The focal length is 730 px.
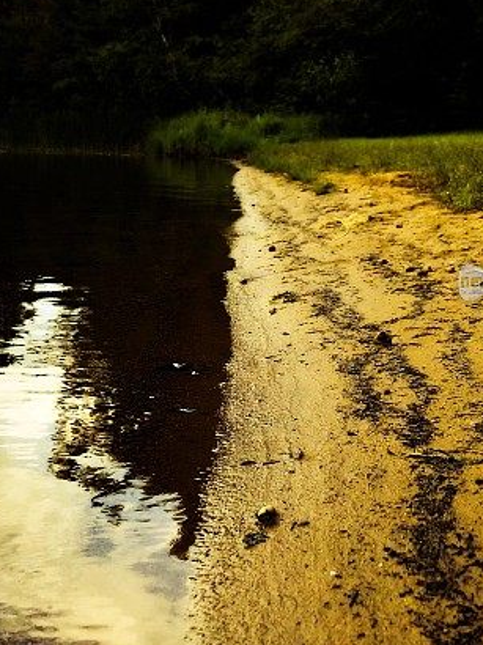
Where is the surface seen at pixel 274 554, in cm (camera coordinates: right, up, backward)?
(9, -60, -195)

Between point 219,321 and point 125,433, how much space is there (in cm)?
162

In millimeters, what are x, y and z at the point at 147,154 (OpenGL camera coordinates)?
(-3523, 6282, -27190)

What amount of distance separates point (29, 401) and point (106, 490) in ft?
3.11

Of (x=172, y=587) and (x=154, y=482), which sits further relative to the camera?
(x=154, y=482)

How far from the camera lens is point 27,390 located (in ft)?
10.9

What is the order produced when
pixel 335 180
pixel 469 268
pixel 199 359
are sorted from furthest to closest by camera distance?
pixel 335 180 → pixel 469 268 → pixel 199 359

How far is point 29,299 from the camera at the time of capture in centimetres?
512

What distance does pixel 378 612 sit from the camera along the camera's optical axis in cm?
164

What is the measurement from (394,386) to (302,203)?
6361 millimetres

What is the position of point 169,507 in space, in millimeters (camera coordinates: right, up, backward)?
(-221, -563, -2290)

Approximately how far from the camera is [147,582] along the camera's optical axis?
6.23 ft

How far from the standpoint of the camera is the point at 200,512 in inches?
88.4

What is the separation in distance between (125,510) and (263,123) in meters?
21.9

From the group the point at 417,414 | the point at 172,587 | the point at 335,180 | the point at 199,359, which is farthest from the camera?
the point at 335,180

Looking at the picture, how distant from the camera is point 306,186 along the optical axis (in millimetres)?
10788

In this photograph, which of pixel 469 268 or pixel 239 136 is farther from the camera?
pixel 239 136

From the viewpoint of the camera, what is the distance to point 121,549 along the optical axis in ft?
6.73

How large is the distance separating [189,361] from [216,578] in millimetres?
1844

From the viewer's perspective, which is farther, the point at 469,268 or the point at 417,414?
the point at 469,268

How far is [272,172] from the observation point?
1478 cm

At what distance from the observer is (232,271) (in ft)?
19.0

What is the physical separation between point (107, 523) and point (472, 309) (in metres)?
2.24
